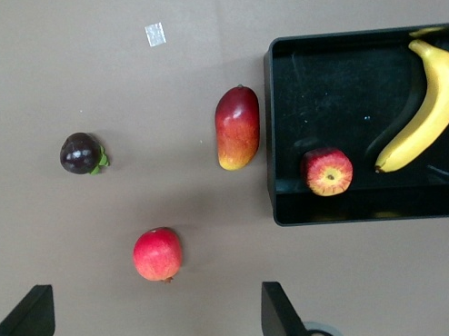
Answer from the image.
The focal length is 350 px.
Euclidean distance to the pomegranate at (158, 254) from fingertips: 0.375 metres
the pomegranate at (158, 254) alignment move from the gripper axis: left by 0.025 metres, down by 0.114 metres
